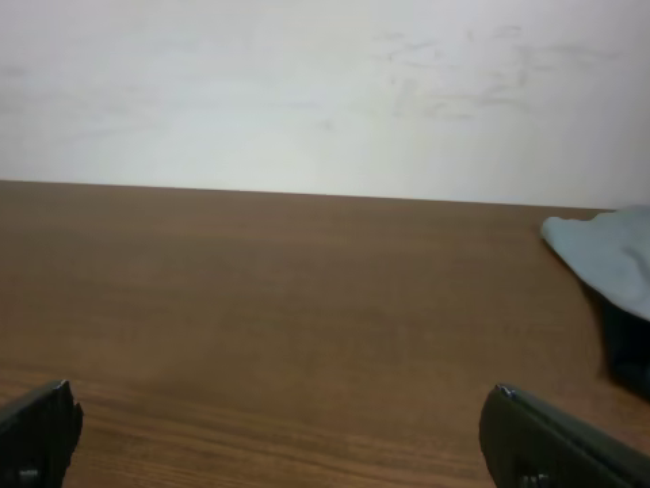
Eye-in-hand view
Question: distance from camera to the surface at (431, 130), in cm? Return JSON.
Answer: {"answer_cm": 58}

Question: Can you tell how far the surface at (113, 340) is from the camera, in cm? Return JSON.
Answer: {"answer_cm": 36}

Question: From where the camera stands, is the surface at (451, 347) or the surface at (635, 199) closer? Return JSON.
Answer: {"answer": "surface at (451, 347)"}

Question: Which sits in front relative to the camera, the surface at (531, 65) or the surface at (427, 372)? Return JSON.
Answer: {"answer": "surface at (427, 372)"}

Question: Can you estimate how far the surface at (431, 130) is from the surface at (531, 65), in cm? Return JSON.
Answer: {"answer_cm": 13}

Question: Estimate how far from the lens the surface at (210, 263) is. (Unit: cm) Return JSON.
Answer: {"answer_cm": 47}

